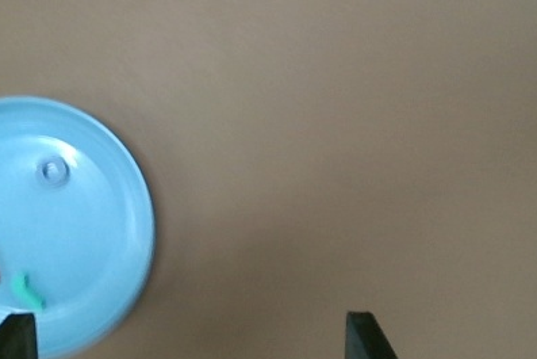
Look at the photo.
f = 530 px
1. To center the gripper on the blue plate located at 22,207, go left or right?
left
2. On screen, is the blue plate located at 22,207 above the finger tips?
yes
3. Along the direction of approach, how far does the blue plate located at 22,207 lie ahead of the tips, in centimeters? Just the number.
24
